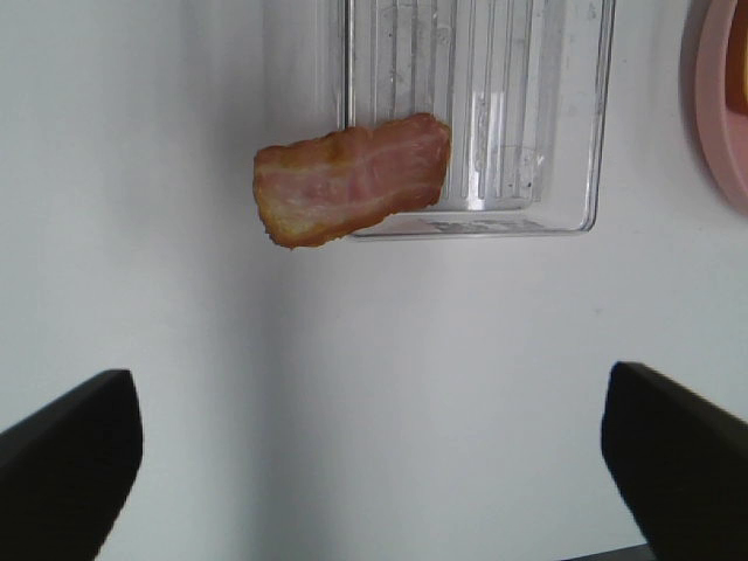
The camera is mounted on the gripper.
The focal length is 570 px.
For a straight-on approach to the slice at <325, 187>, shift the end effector 1.7 centimetres left and 1.4 centimetres up.
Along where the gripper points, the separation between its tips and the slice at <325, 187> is 13.1 centimetres.
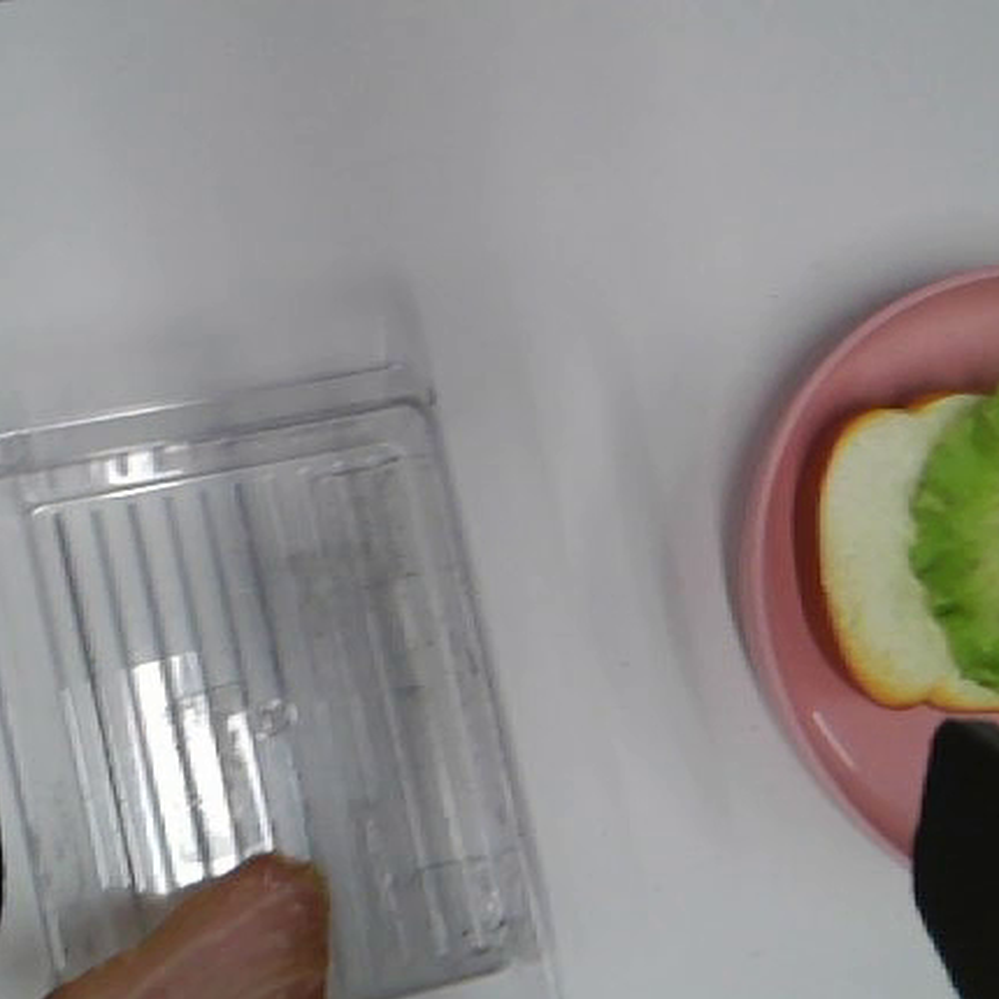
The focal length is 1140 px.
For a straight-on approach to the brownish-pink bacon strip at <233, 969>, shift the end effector 6.4 centimetres left and 17.7 centimetres down.
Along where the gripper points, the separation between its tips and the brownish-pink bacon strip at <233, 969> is 17.0 centimetres.
